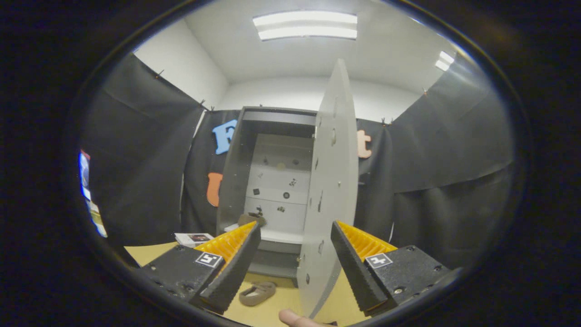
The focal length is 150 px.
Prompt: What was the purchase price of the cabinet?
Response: The photo cannot show that.

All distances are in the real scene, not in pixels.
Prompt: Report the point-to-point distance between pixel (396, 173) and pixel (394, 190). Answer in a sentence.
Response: The segment joining pixel (396, 173) and pixel (394, 190) has a length of 16.0 cm.

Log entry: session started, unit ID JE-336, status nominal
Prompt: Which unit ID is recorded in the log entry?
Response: The recorded unit ID is JE-336.

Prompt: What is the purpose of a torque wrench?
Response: A torque wrench is used to tighten a fastener to a specified torque.

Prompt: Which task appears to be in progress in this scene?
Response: It appears that footwear is being put into or taken out of an open cabinet.

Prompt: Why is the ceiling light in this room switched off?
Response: The ceiling light is not switched off; it is visibly lit.

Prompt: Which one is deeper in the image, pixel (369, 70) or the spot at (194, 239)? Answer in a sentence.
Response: Of the spot at (194, 239) and pixel (369, 70), the more remote from the camera is pixel (369, 70).

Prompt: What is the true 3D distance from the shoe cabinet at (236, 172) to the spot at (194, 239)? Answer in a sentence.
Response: The segment joining the shoe cabinet at (236, 172) and the spot at (194, 239) has a length of 57.2 cm.

